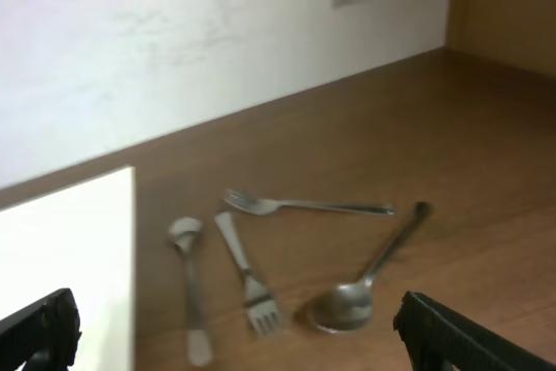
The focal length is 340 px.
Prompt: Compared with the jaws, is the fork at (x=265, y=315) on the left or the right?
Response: right

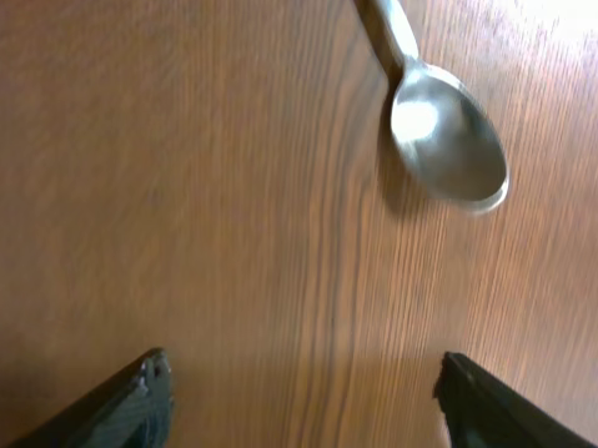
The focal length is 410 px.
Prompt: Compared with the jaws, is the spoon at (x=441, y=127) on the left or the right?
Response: right

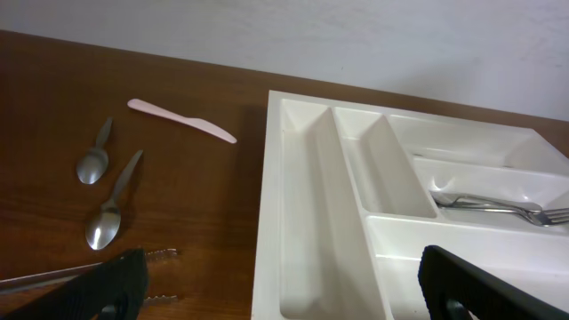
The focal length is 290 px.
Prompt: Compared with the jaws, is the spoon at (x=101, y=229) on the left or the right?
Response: left

